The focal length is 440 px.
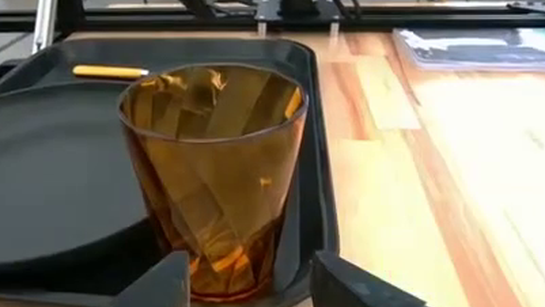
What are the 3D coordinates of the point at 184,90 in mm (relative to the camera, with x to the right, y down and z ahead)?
(-48, -34, 236)

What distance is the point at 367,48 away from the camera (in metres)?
0.636

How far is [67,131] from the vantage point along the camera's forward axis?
0.387m

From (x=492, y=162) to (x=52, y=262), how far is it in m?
0.347

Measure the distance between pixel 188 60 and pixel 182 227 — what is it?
40.7 cm

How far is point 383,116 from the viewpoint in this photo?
0.457 m

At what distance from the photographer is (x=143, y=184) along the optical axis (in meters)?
0.198

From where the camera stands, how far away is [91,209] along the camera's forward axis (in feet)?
0.970

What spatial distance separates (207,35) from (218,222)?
1.776 ft

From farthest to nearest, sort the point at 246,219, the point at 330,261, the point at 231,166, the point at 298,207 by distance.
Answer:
the point at 298,207 > the point at 246,219 > the point at 231,166 > the point at 330,261

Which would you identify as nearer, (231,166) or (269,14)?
(231,166)

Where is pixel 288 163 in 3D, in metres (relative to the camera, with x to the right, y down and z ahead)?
(0.007, 0.005, 0.202)

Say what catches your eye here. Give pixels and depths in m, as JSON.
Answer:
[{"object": "cup", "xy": [214, 175], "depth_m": 0.185}]

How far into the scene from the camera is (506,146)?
1.353ft

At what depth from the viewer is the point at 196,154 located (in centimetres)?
17.7

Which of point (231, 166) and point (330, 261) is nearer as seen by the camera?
point (330, 261)

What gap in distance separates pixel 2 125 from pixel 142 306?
15.05 inches

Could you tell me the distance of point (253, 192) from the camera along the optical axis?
197 millimetres
